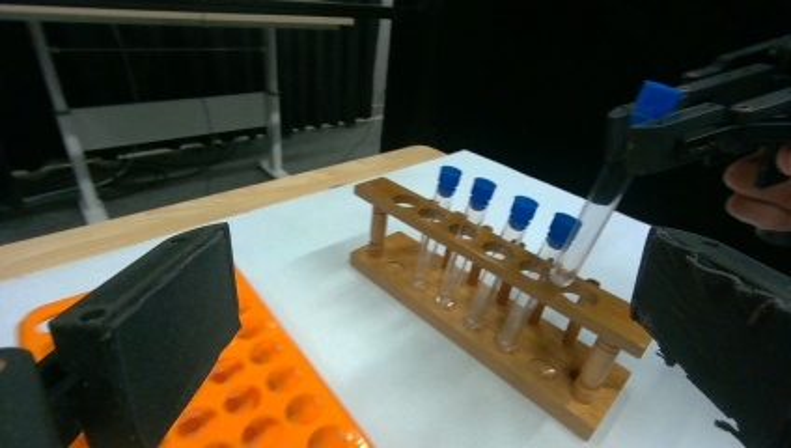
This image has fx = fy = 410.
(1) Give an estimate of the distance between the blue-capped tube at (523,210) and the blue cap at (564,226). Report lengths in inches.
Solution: 1.1 in
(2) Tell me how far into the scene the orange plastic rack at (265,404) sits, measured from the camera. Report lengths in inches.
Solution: 8.1 in
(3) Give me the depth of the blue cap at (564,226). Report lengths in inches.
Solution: 9.7 in
